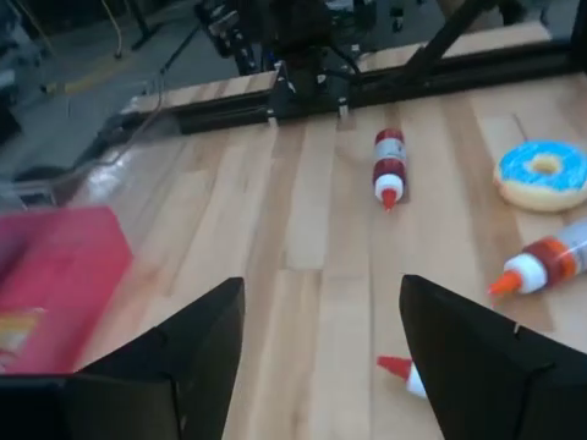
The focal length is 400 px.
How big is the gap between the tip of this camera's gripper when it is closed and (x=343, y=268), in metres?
0.271

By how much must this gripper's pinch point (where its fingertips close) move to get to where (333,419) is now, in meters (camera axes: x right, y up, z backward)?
(0.019, -0.122, -0.170)

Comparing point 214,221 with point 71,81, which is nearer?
point 214,221

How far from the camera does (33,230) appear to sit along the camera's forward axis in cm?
47.5

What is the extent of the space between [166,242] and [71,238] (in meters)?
0.118

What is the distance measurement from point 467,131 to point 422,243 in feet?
0.638

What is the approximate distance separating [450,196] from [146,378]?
0.404m

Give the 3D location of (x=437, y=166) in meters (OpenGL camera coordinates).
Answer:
(0.163, 0.060, -0.452)

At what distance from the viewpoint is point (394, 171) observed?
414 millimetres

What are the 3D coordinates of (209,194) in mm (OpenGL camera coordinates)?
(-110, 33, -519)

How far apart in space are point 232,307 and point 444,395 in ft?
0.160

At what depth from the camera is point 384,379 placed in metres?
0.291

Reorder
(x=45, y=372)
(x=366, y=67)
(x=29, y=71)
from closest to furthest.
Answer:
(x=45, y=372) → (x=366, y=67) → (x=29, y=71)

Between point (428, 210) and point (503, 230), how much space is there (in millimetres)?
71

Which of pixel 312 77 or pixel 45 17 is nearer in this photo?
pixel 312 77

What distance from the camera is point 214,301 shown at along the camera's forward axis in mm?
87

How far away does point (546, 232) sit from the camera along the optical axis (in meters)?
0.351

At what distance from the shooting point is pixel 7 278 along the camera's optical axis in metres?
0.481

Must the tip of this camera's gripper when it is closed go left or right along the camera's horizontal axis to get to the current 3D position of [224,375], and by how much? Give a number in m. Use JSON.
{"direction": "left", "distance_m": 0.024}

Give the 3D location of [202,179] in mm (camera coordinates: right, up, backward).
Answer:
(-127, 57, -550)

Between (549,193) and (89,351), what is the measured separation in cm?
45.3

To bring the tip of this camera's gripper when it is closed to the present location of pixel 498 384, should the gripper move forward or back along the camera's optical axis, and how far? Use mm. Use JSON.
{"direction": "back", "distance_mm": 44}

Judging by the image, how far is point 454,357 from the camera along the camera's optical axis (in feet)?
0.258

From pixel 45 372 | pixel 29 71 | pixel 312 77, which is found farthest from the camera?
pixel 29 71

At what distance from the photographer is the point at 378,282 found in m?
0.355

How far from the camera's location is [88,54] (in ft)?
14.459

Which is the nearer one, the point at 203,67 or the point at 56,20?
the point at 203,67
